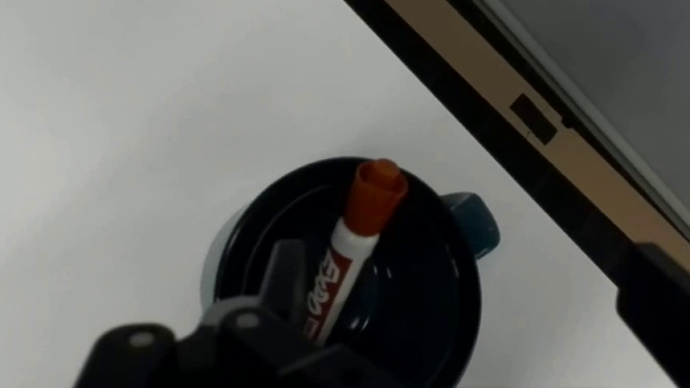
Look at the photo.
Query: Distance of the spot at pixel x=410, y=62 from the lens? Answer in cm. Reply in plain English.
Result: Its depth is about 119.6 centimeters.
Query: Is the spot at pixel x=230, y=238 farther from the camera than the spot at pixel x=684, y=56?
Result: No
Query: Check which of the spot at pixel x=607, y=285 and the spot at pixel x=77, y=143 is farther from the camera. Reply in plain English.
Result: The spot at pixel x=607, y=285 is further away.
